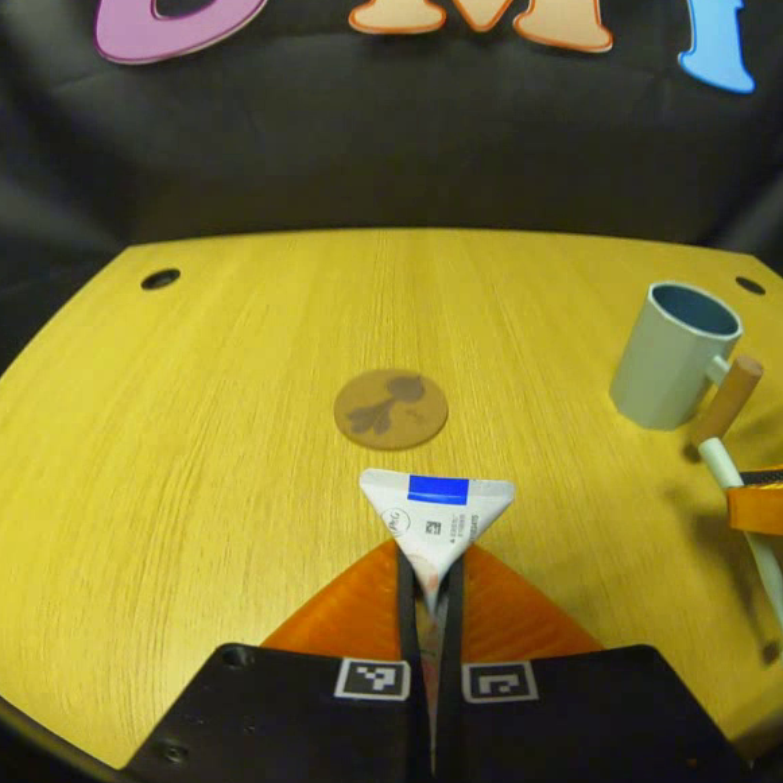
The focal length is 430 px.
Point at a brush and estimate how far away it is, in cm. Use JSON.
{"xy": [762, 547], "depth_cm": 15.4}
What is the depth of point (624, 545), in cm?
21.8
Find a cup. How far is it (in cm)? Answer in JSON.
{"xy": [670, 356], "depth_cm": 25.8}
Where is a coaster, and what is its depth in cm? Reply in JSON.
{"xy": [390, 409], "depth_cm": 30.0}
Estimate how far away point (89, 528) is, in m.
0.187
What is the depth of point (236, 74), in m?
0.356
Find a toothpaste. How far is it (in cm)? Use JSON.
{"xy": [438, 518], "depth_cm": 12.8}
